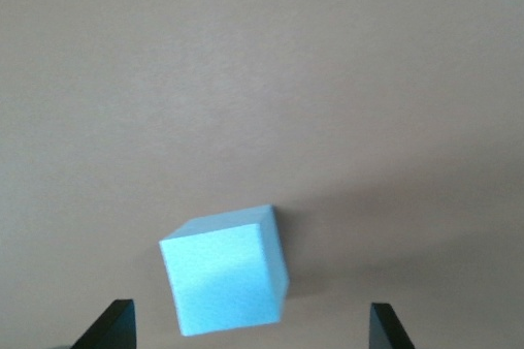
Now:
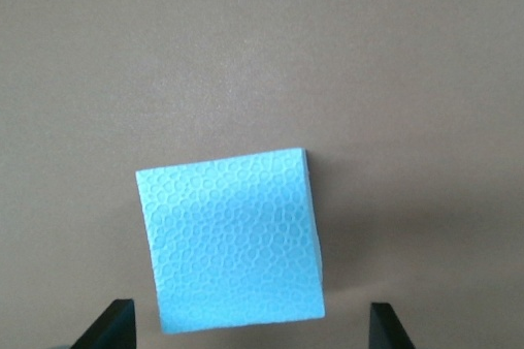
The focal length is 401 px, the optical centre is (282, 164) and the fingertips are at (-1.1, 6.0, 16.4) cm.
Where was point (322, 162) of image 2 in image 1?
[286, 212]
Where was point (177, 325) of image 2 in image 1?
[191, 332]
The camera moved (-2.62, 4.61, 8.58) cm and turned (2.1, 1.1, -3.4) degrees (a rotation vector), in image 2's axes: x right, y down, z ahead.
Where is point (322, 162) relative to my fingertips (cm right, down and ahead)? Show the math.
In image 1: (286, 212)
Lens distortion: small
Corrected for the turn = (286, 212) rotated by (-2.1, -1.1, 3.4) degrees = (275, 227)
Disparity in y = 227 − 162 = 65 px
Pixels from centre = 227 − 164 = 63 px
Depth = (focal length × move down − pixels from centre × move ahead) / disparity = (401 × 4.61 − 63 × 8.58) / 65 = (1848.61 − 540.54) / 65 = 1308.07 / 65 = 20.1 cm
Right of the camera = (x − centre x) × depth / focal length = (322 − 282) × 20.1 / 401 = 2.0 cm
Down from the camera = (y − centre y) × depth / focal length = (162 − 164) × 20.1 / 401 = -0.1 cm
From the fingertips = (right, down, depth) − fingertips = (2.0, -0.1, 20.1) − (-1.1, 6.0, 16.4) = (3.1, -6.1, 3.7) cm
Would the fingertips close on that exact spot? no
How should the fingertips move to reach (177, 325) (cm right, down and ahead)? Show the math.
In image 1: (191, 332)
Lens distortion: small, but the shift is too small to rely on once the turn is undone
Depth by eye ≈ 14.6 cm
Right of the camera = (x − centre x) × depth / focal length = (177 − 282) × 14.6 / 401 = -3.8 cm
Down from the camera = (y − centre y) × depth / focal length = (325 − 164) × 14.6 / 401 = 5.9 cm
From the fingertips = (right, down, depth) − fingertips = (-3.8, 5.9, 14.6) − (-1.1, 6.0, 16.4) = (-2.7, -0.1, -1.8) cm
Would the fingertips close on that exact spot? maybe
